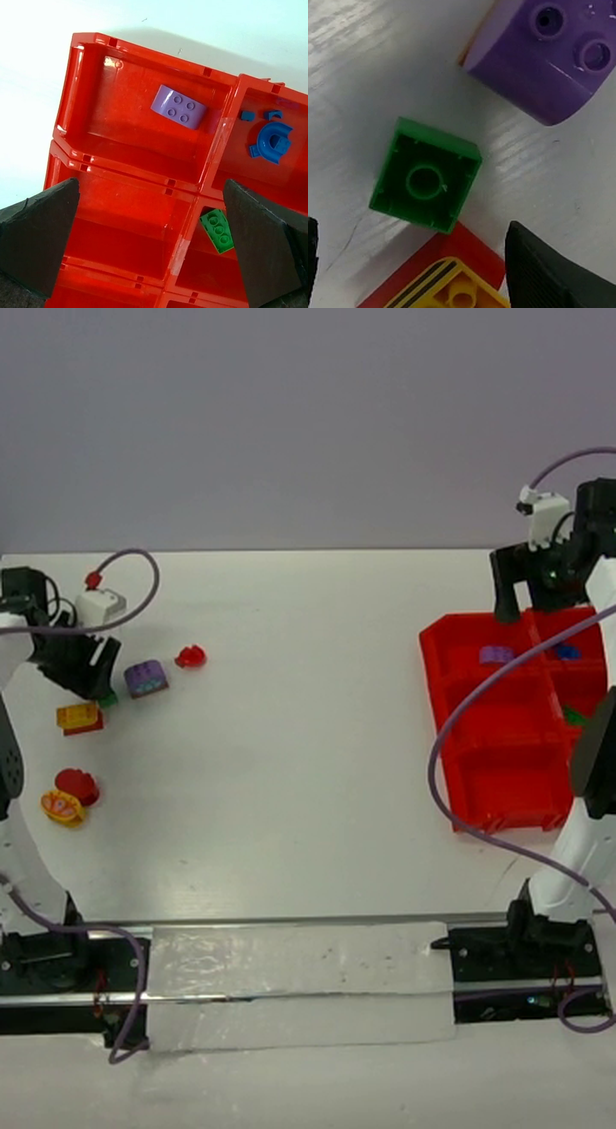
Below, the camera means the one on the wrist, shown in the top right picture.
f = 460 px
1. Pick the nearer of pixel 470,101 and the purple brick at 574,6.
It's the purple brick at 574,6.
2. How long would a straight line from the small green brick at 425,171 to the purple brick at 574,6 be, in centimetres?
Estimated: 7.4 centimetres.
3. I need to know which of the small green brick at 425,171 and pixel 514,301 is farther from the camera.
The small green brick at 425,171 lies farther out.
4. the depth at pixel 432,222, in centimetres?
Close to 16.8 centimetres.
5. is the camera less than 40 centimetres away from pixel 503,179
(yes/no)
Yes.
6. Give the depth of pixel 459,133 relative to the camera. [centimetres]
About 18.1 centimetres.
